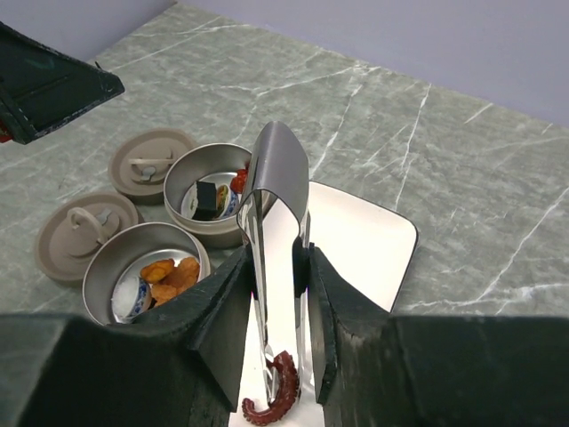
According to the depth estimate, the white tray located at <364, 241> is 36.1 cm from the camera.
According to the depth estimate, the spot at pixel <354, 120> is 49.5 cm from the camera.
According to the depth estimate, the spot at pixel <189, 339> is 6.3 cm from the camera.
